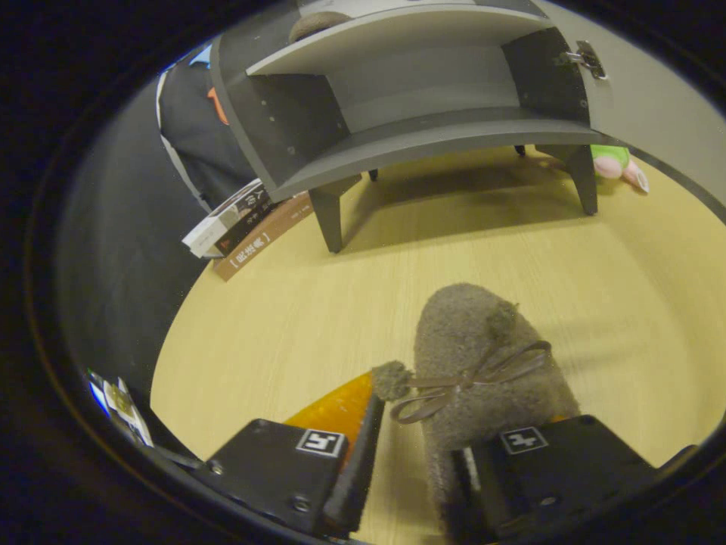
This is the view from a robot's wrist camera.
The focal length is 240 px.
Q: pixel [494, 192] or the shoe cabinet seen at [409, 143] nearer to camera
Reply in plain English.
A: Looking at pixel [494, 192] and the shoe cabinet seen at [409, 143], what sits nearer the lens is the shoe cabinet seen at [409, 143].
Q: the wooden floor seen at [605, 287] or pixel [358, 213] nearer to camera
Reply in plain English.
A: Looking at the wooden floor seen at [605, 287] and pixel [358, 213], what sits nearer the lens is the wooden floor seen at [605, 287].
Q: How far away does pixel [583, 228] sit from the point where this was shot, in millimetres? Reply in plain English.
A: From the lens, pixel [583, 228] is about 196 millimetres away.
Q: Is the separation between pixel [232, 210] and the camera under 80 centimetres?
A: yes
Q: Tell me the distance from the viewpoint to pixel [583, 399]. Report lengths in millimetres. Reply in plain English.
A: Seen from the camera, pixel [583, 399] lies at a depth of 91 millimetres.
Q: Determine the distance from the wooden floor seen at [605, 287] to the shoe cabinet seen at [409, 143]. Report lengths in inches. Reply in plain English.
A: The direct distance between the wooden floor seen at [605, 287] and the shoe cabinet seen at [409, 143] works out to 10.3 inches.
